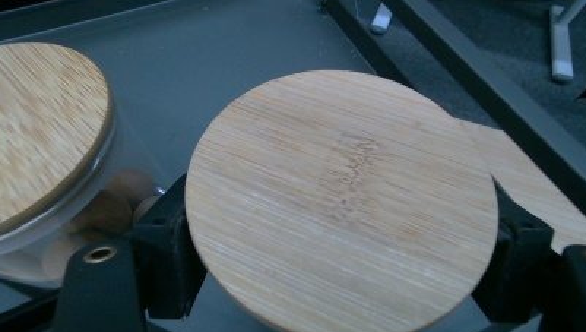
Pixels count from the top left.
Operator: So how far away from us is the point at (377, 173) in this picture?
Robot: 2.7 inches
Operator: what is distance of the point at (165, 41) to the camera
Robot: 9.2 inches
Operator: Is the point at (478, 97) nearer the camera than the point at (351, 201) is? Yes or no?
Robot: no
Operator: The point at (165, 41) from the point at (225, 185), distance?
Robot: 8.2 inches
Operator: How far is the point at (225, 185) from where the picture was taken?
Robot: 2.6 inches
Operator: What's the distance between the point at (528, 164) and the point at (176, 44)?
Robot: 13.8 inches
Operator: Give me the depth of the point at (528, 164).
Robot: 12.6 inches
